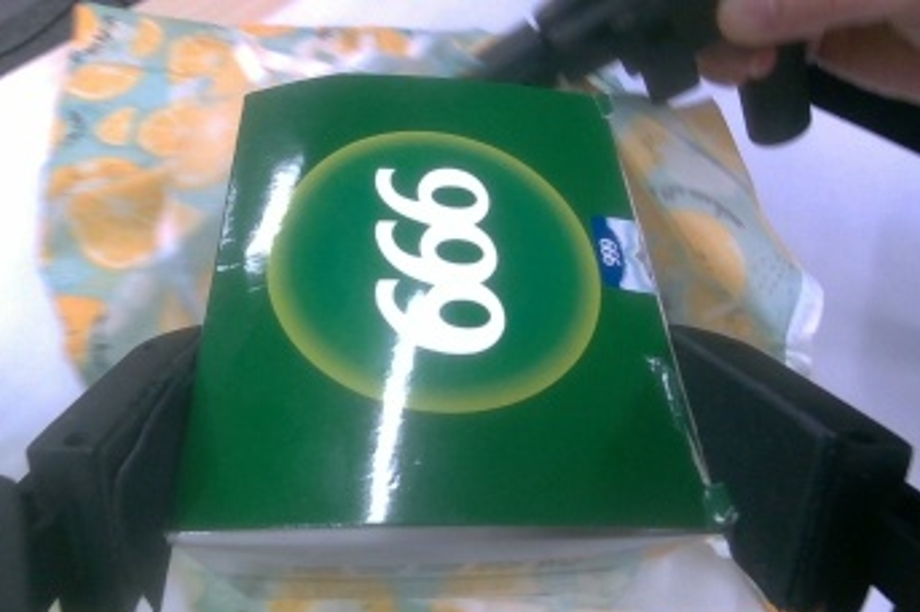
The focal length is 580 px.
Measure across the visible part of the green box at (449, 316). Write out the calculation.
Actual size ≈ 6.3 cm
Endpoints: (206, 329), (658, 306)
Apparent size = √((658 − 206)² + (329 − 306)²) = 453 px
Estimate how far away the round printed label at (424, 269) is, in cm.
8.4
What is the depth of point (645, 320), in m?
0.081
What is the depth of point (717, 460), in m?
0.076
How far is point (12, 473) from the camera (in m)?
0.243
